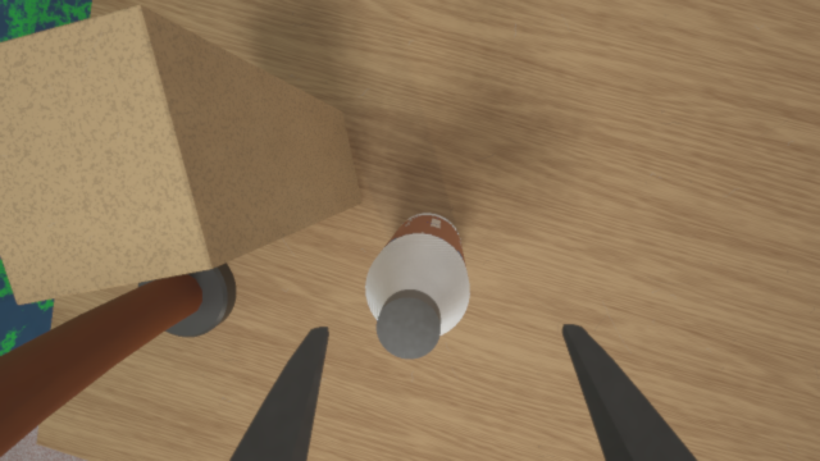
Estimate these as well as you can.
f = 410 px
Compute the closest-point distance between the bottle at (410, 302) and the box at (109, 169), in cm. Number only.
4

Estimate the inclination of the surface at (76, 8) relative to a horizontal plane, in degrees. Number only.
90

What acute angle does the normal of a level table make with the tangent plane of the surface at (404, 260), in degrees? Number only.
25

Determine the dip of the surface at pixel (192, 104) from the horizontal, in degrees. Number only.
90

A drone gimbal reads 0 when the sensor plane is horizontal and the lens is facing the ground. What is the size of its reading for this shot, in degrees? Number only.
10

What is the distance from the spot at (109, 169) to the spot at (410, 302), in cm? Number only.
12

